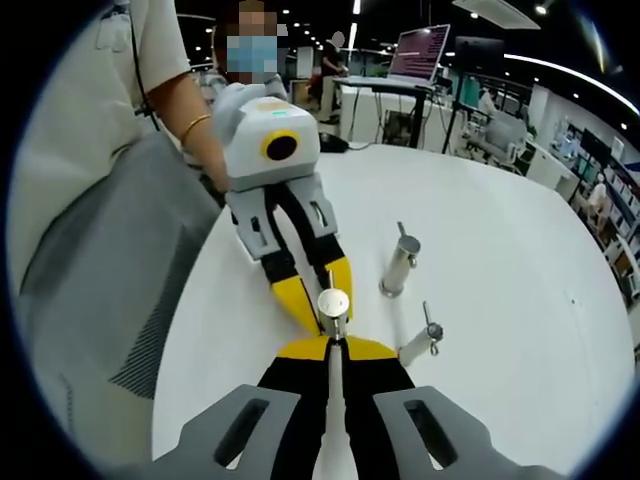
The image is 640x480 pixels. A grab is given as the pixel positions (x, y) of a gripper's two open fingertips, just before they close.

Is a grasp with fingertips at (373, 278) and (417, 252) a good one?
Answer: Yes

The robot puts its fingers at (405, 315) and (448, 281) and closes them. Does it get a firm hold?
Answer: No

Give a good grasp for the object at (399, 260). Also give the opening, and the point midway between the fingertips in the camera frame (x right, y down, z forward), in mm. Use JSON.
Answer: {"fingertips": [[382, 251], [423, 289]], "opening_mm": 53, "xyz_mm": [65, 22, 180]}

